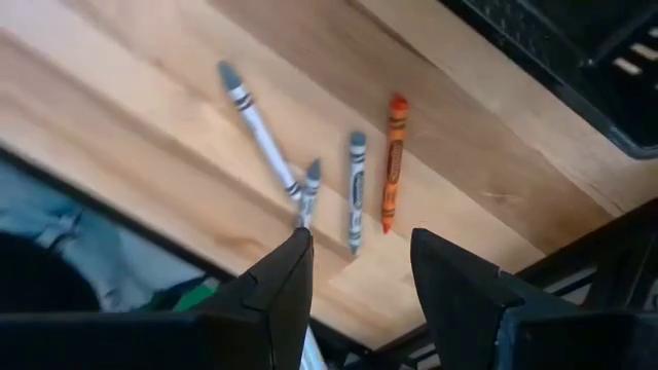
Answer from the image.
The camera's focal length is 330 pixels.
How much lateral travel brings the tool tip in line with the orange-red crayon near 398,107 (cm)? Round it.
2cm to the right
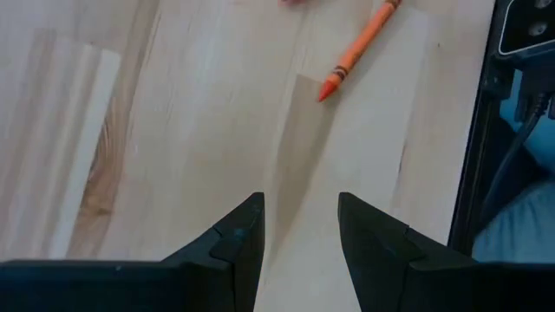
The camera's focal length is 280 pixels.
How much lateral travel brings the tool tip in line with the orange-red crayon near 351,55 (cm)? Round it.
3cm to the right
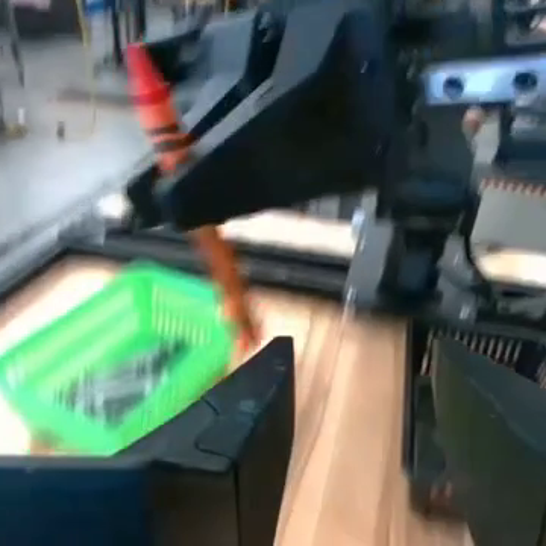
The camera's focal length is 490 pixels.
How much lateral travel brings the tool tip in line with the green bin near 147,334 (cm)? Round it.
16cm to the left
